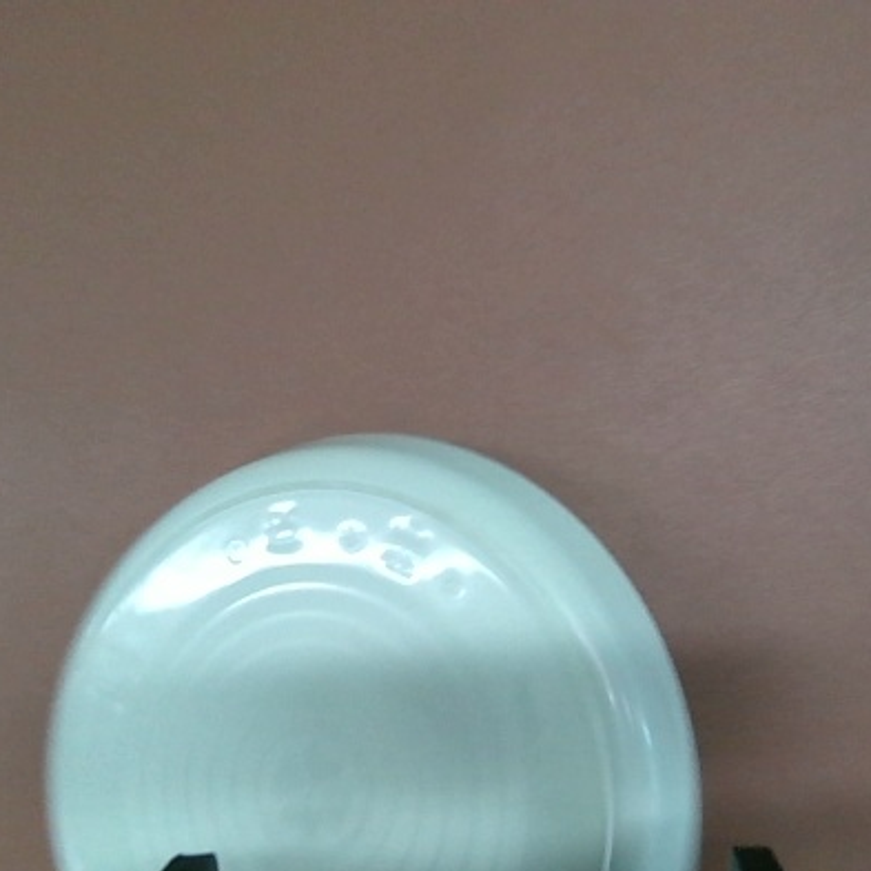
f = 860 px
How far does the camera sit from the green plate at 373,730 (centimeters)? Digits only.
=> 21.9
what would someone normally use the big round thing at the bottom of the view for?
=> it looks like a plate or shallow dish, so it'd normally be used for holding food.
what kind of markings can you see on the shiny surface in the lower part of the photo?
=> there are faint concentric rings on it, plus a few small droplet-like spots near the top edge.
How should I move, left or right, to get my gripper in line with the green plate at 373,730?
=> left
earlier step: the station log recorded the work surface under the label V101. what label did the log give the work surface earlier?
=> the log gave the work surface the label V101.
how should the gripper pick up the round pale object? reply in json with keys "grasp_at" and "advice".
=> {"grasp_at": "rim", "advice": "pinch the edge gently and keep it level, since the surface looks smooth and could slip"}
